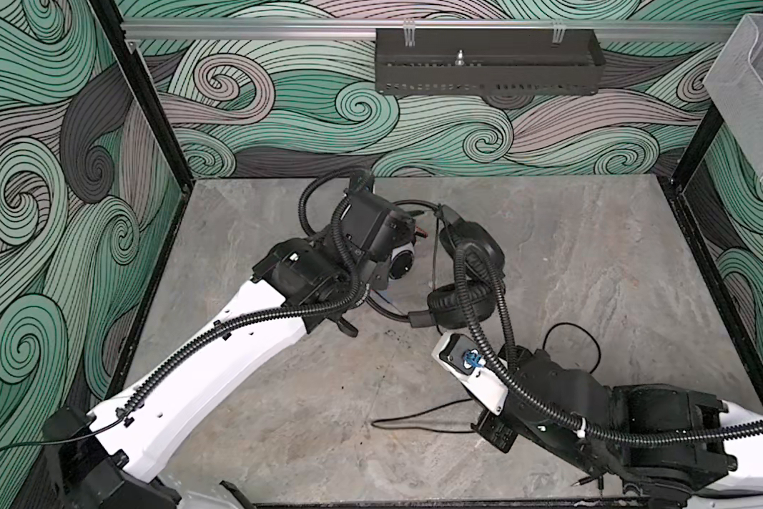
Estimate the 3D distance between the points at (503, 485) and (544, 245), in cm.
50.1
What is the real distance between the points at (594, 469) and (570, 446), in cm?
5.0
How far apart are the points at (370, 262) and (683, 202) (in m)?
1.024
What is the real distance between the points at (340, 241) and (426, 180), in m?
0.741
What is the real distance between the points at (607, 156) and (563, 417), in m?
0.979
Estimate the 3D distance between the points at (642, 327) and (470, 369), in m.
0.550
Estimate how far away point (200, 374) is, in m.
0.437
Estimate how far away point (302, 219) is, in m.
0.662
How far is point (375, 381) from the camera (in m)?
0.927
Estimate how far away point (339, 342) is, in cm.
97.4
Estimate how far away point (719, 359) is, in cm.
95.9
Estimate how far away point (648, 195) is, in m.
1.227
